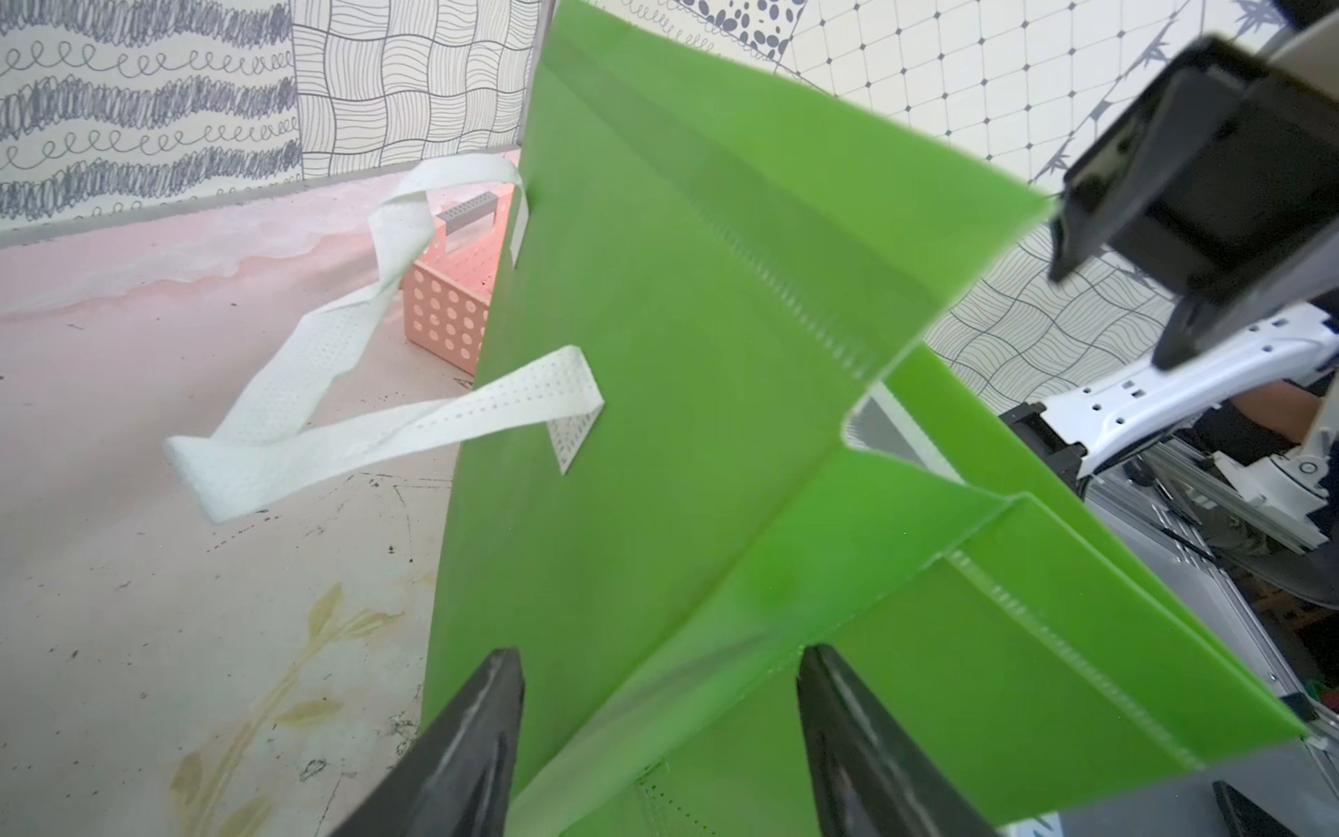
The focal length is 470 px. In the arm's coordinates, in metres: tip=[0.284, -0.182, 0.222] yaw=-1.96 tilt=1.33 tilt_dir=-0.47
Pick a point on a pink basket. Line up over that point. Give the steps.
Pink basket: at (448, 286)
Going straight down, the gripper lands at: (661, 672)
Error right in the picture ≈ -0.126 m
Error up in the picture ≈ 0.281 m
Picture right, in the arm's axes = (cos(yaw), sin(yaw)) = (cos(-1.96), sin(-1.96)) = (-0.379, -0.925)
Picture up, in the arm's axes = (-sin(yaw), cos(yaw)) = (0.925, -0.379)
Move = error right · picture right + error up · picture up = -0.126 · (-0.379, -0.925) + 0.281 · (0.925, -0.379) = (0.308, 0.010) m
New position = tip + move = (0.284, -0.182) + (0.308, 0.010) = (0.592, -0.172) m
Distance to move = √(0.308² + 0.010²) = 0.308 m
Lined up before moving (within 0.02 m)? 0.308 ≥ 0.02, so no
